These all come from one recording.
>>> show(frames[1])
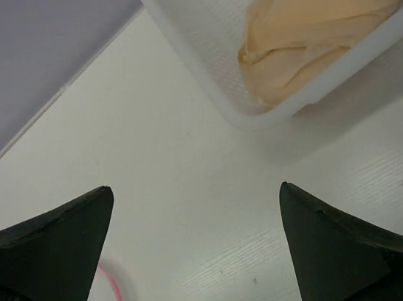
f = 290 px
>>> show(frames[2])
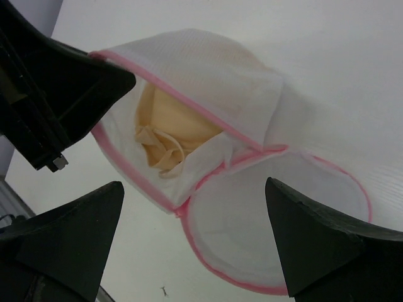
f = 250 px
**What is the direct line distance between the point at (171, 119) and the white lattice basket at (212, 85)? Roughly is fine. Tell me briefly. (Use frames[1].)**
About 16 cm.

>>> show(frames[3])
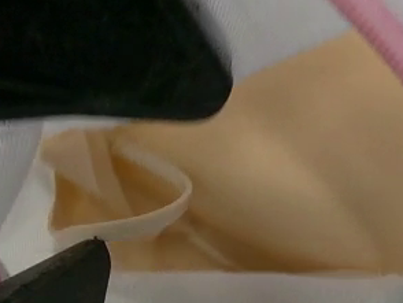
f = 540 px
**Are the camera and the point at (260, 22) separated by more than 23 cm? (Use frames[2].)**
Yes.

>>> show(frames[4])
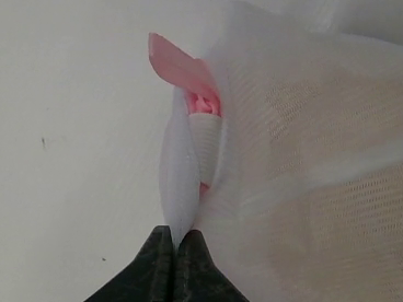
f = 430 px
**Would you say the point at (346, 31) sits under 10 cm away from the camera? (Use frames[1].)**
No.

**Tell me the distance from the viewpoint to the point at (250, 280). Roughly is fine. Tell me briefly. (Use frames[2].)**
Somewhere near 28 cm.

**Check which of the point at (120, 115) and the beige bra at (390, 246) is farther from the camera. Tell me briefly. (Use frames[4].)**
My answer is the point at (120, 115).

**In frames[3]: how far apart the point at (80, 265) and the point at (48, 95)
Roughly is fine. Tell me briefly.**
That's roughly 5 cm.

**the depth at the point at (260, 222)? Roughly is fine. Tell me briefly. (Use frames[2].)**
29 cm, roughly.

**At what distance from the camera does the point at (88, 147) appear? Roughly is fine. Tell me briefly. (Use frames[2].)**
Roughly 49 cm.

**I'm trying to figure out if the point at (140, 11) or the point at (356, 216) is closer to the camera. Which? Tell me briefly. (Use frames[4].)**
That would be the point at (356, 216).

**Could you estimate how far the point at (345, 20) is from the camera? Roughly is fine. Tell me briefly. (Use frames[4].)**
The depth is 24 cm.

